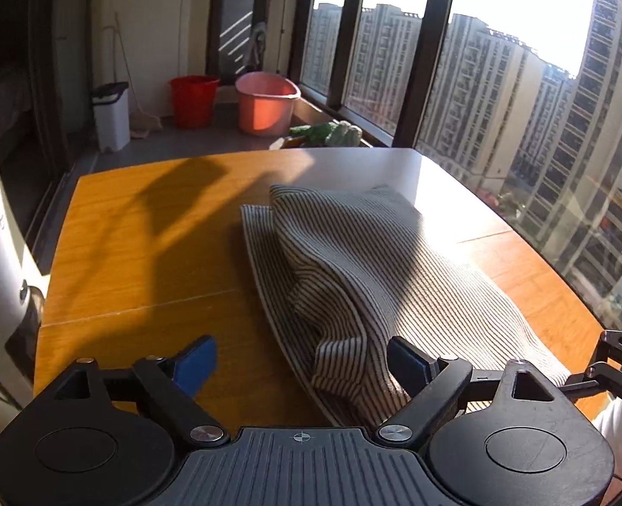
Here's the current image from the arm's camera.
Depth of the spot at pixel <142, 270> from the viewer? -> 239 mm
Please tell me the depth of the spot at pixel <132, 175> as seen from the camera. -> 345 mm
Checking: how far is the spot at pixel <466, 209> from my camera right now? -> 395 mm
The spot at pixel <449, 10>: how much farther than the spot at pixel <92, 201>? -> 620 mm
How far back from the lens is the spot at pixel <168, 89>? -> 1879 mm
How far into the scene is the spot at pixel <444, 93>, counting from the camera? -> 1117 mm
